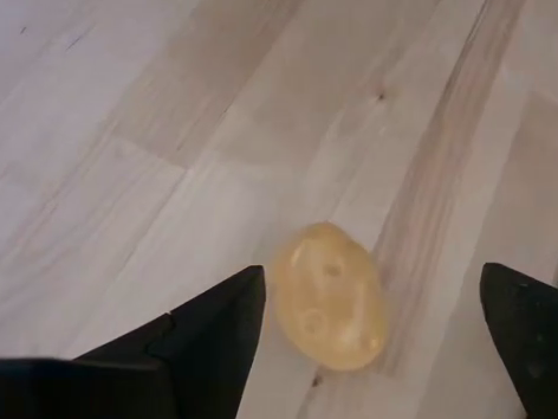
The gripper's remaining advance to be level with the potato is 1.0 in.
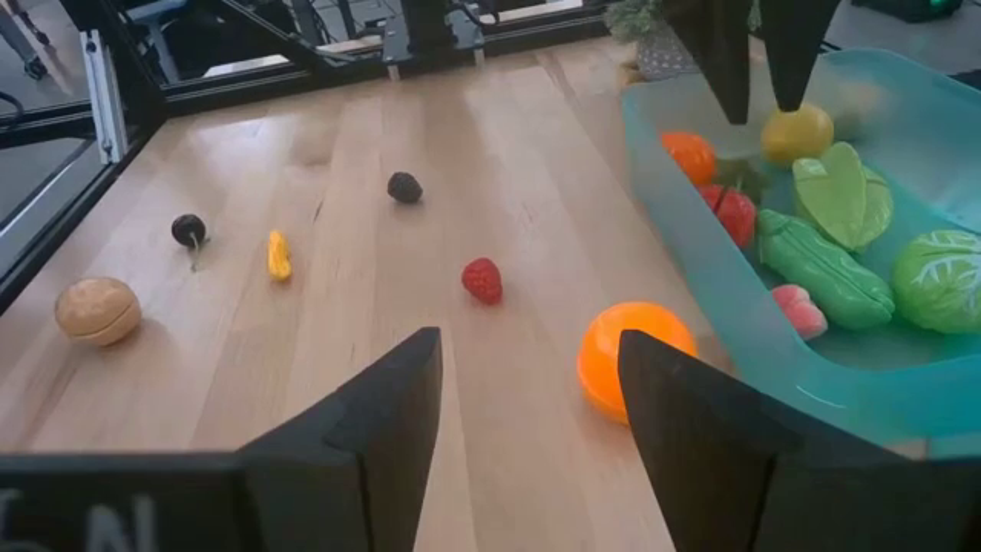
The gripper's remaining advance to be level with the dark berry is 11.4 in.
